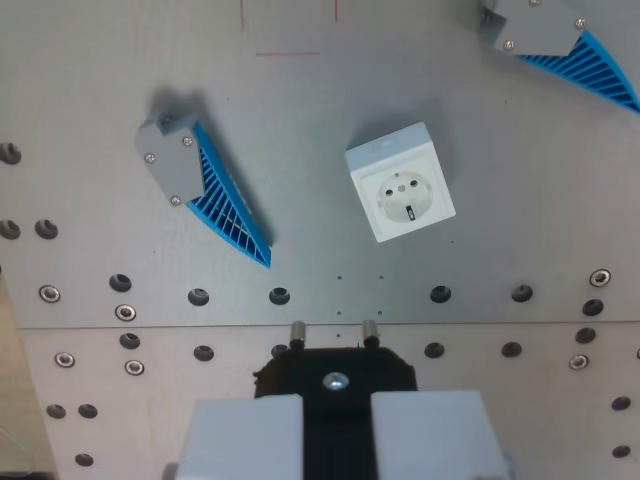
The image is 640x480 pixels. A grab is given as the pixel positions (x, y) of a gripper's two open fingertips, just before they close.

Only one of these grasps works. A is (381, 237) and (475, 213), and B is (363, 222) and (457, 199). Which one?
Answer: B

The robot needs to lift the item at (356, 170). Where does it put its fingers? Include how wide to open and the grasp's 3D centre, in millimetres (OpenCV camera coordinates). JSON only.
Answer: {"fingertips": [[347, 198], [452, 160]], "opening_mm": 82, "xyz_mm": [57, -49, 452]}

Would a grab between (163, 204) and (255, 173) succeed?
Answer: Yes

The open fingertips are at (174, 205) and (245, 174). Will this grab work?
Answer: Yes

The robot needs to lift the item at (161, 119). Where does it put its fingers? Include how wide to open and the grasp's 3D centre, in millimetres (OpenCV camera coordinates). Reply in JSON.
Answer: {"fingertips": [[164, 206], [251, 161]], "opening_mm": 79, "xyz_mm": [-89, -46, 462]}

